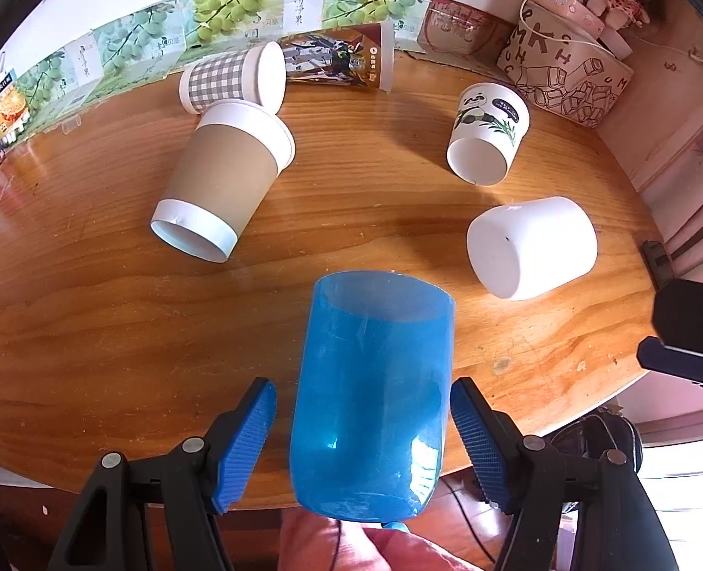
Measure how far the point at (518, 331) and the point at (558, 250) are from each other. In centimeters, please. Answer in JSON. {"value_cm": 6.3}
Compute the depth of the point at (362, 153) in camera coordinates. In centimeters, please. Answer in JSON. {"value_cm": 23.7}
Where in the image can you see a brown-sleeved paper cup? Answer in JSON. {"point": [223, 179]}
